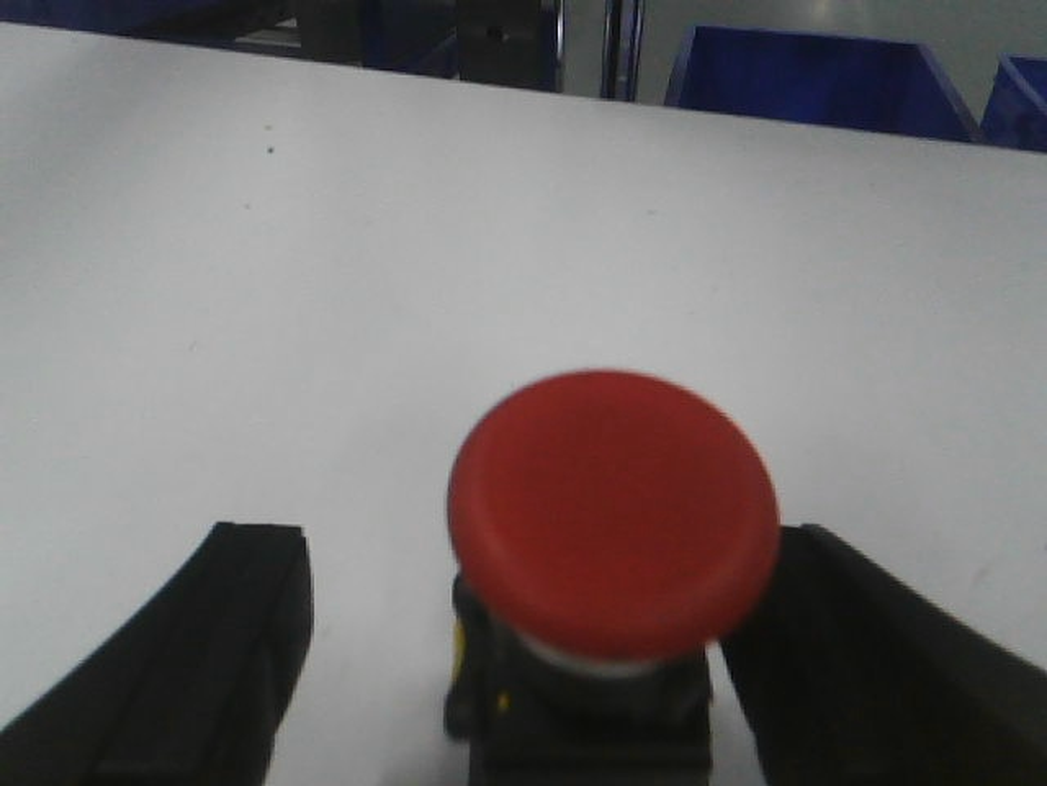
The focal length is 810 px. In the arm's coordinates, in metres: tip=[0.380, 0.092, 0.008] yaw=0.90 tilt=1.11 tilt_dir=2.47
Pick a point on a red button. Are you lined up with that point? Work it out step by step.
Red button: pixel (614, 513)
Going straight down, the gripper lands at: (522, 567)
Offset right in the image ≈ 0.009 m
Offset up in the image ≈ -0.015 m (as if seen from straight overhead; perspective puts the point's pixel above the landing spot)
Image right, in the arm's axes = (cos(yaw), sin(yaw)) = (cos(0.90), sin(0.90)) = (0.622, 0.783)
Image up, in the arm's axes = (-sin(yaw), cos(yaw)) = (-0.783, 0.622)
Move = offset right × image right + offset up × image up = 0.009 × (0.622, 0.783) + (-0.015) × (-0.783, 0.622) = (0.017, -0.002) m
Goal = tip + move = (0.380, 0.092) + (0.017, -0.002) = (0.397, 0.090) m
Distance to move = √(0.017² + (-0.002)²) = 0.017 m
Lined up (within 0.02 m)? 0.017 < 0.02, so yes
